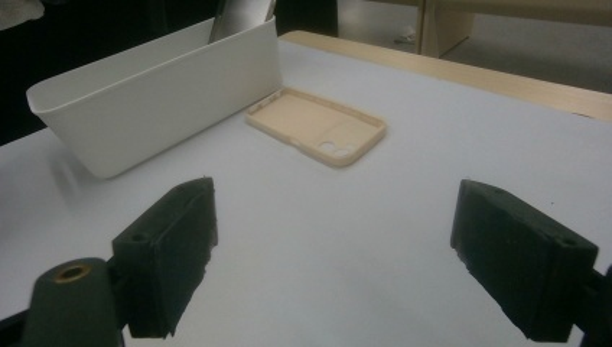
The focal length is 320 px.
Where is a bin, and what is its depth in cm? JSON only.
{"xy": [146, 109], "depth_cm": 33.4}
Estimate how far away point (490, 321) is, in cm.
18.9
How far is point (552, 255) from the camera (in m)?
0.063
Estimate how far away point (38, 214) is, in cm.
32.5
